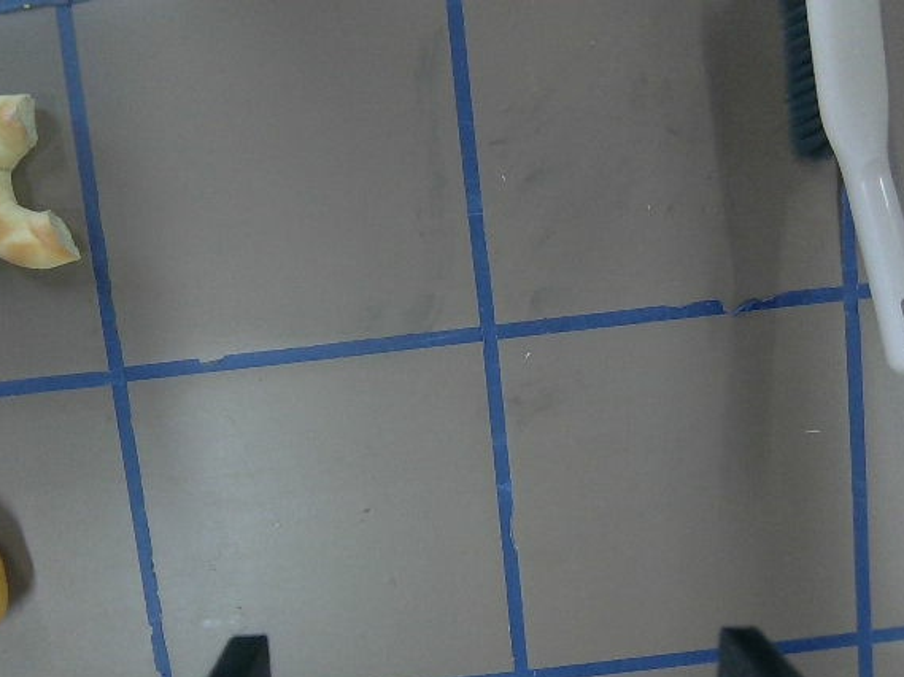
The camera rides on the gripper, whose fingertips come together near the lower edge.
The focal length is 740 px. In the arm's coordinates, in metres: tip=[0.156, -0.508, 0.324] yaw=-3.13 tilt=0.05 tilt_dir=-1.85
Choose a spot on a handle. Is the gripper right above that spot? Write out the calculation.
Handle: at (896, 286)
Where the gripper would land: (450, 445)
Gap right in the picture ≈ 0.246 m
Gap up in the picture ≈ 0.092 m
Picture right, in the arm's axes = (cos(yaw), sin(yaw)) = (cos(-3.13), sin(-3.13)) = (-1.000, -0.012)
Picture up, in the arm's axes = (-sin(yaw), cos(yaw)) = (0.012, -1.000)
Move = gap right * picture right + gap up * picture up = 0.246 * (-1.000, -0.012) + 0.092 * (0.012, -1.000) = (-0.245, -0.095) m
New position = tip + move = (0.156, -0.508) + (-0.245, -0.095) = (-0.089, -0.603) m
Length of the move = sqrt((-0.245)^2 + (-0.095)^2) = 0.263 m
Lined up (within 0.02 m)? 0.263 >= 0.02, so no
